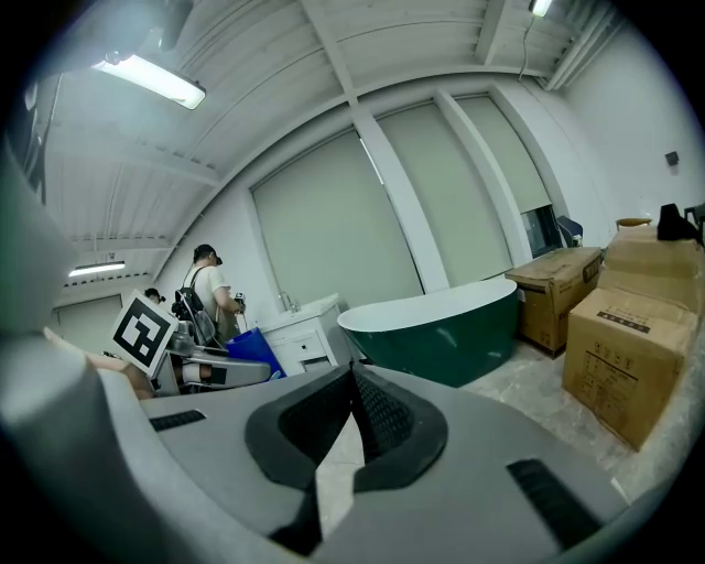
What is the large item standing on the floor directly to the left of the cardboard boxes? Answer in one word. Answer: Bathtub
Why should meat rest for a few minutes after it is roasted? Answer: Resting helps the meat hold on to its juices when it is cut.
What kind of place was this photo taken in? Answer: It is an indoor room with white walls, a white ceiling with beams, and tall windows covered by blinds.
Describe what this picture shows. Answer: A wide-angle view past a grey gripper shows a room with a green and white bathtub, a white sink cabinet, cardboard boxes and a person in a cap wearing a backpack.
How far is it from the bathtub at (441, 331) over to the surface at (355, 226) (m)? Answer: Straight line: 1.24 meters.
